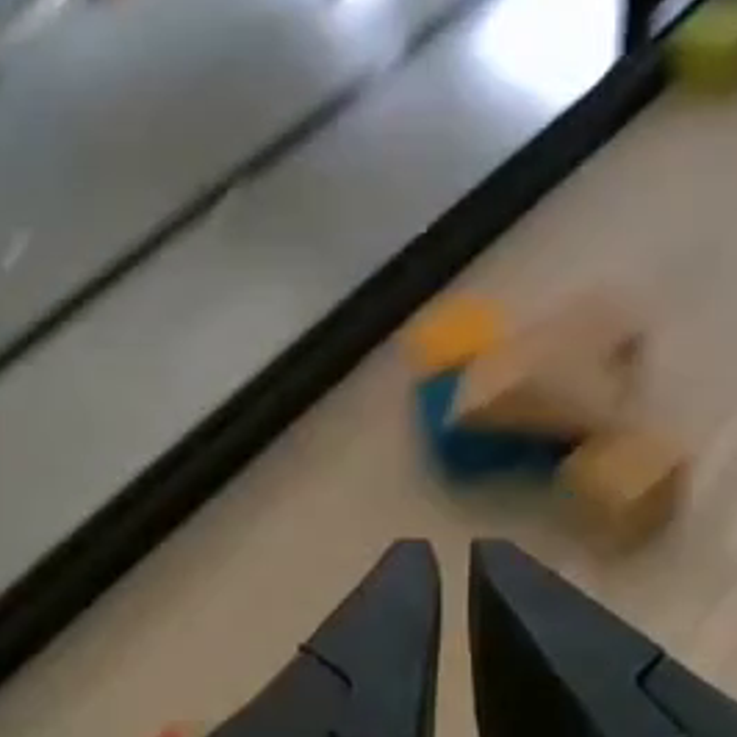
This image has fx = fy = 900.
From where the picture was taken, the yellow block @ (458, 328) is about 0.35 m away.
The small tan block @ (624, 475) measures 0.04 m across.
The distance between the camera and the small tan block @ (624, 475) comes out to 0.30 m.
